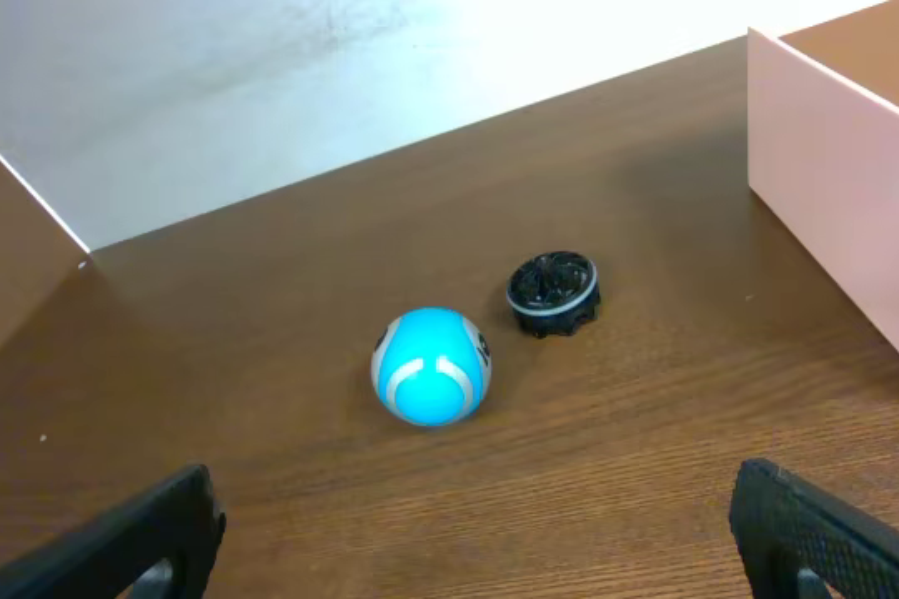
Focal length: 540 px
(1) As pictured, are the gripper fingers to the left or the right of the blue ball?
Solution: Right.
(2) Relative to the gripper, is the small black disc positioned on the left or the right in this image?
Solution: Right.
